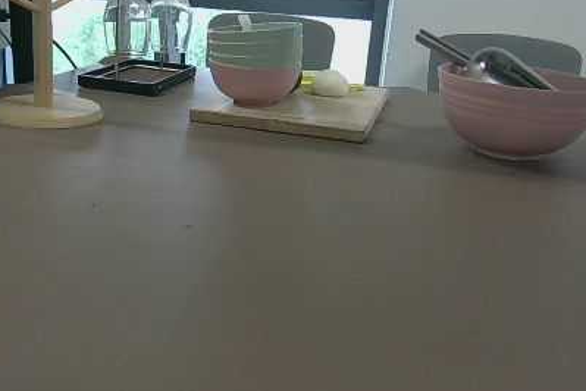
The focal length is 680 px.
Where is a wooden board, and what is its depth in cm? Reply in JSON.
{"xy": [348, 118], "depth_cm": 91.8}
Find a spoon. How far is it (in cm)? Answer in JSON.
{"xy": [498, 66], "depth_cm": 84.3}
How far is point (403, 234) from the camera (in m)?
0.580
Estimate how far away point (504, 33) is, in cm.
209.8
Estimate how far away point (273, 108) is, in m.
0.951
